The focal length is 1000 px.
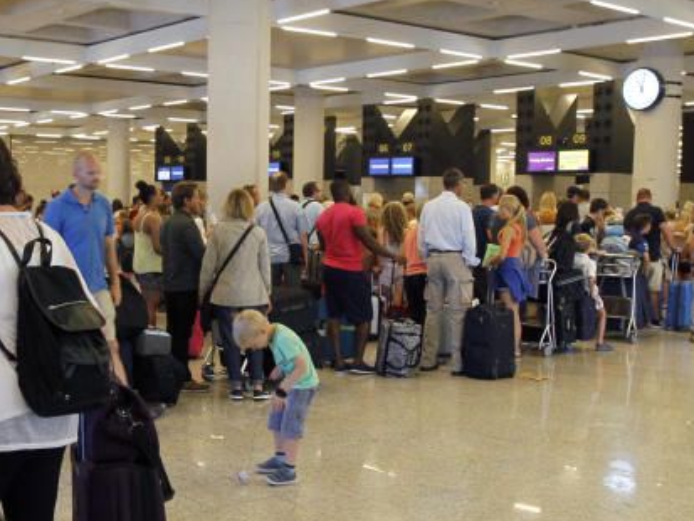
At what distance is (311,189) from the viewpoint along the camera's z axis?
11.2 meters

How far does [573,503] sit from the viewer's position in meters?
5.14

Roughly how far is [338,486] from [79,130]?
115ft

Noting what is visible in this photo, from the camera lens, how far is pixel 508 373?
29.5 ft

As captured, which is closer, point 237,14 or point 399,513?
point 399,513

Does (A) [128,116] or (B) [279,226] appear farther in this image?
(A) [128,116]

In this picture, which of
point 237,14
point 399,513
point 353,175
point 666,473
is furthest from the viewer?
point 353,175

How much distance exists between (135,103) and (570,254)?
62.3 feet

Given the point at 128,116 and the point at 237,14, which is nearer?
the point at 237,14

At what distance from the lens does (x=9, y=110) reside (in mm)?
29766

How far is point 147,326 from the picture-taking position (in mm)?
7365

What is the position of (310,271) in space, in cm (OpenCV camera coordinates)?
(-41, 12, 1060)

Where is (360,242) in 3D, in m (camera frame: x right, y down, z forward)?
(0.09, -0.14, 8.46)

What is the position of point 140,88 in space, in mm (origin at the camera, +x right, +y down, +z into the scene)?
(-5432, -4500, 25943)

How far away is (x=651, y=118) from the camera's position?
58.1 feet

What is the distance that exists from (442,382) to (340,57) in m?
13.8

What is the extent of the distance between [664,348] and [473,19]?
7788 millimetres

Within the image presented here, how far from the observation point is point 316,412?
7.18 metres

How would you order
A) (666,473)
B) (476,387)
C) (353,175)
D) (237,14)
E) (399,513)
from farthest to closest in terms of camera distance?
(353,175)
(237,14)
(476,387)
(666,473)
(399,513)

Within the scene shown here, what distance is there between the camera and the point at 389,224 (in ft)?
33.4

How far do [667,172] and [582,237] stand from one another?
7162mm

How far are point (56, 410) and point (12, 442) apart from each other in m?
0.16

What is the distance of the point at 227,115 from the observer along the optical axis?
36.1 ft
